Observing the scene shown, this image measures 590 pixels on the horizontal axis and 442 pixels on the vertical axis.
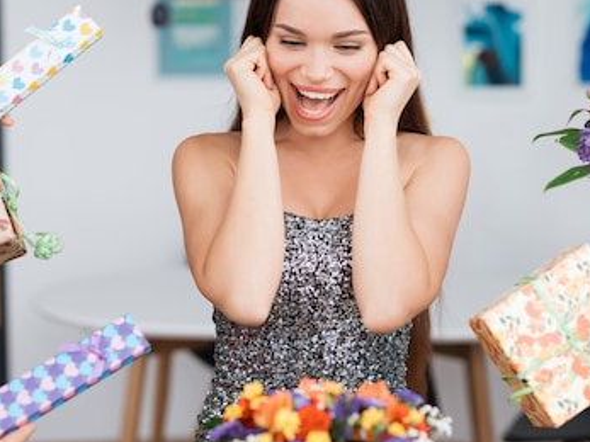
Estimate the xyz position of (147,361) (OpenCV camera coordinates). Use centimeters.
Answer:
(-60, 57, 486)

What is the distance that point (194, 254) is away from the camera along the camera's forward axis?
1.88 meters

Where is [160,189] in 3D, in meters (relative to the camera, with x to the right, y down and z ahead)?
(-0.57, -0.13, 5.05)

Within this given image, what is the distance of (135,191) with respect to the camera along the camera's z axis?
16.6 ft

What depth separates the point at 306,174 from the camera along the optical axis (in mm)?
2011

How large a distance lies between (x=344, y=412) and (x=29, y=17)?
3.90 metres

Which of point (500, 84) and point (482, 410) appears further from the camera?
point (500, 84)

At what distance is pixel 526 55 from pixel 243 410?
3.61 metres

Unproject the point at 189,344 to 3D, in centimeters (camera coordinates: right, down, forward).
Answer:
(-37, 43, 415)

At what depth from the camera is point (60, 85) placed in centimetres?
495

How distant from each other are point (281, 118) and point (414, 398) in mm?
828

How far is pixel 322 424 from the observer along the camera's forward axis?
130 cm

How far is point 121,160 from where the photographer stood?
5031 millimetres

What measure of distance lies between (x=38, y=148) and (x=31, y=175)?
0.12 metres

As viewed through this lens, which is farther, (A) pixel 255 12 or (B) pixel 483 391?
(B) pixel 483 391

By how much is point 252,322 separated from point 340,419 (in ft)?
1.47

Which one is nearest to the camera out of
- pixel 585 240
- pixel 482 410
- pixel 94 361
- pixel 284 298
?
pixel 94 361

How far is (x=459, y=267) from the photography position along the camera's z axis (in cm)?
493

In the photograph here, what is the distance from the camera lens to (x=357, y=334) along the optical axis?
1.87 meters

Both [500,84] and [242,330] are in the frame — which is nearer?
[242,330]

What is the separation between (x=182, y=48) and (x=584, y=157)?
331cm

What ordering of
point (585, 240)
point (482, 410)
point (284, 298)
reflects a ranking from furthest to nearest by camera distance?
point (585, 240) > point (482, 410) > point (284, 298)

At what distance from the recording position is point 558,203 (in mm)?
4642
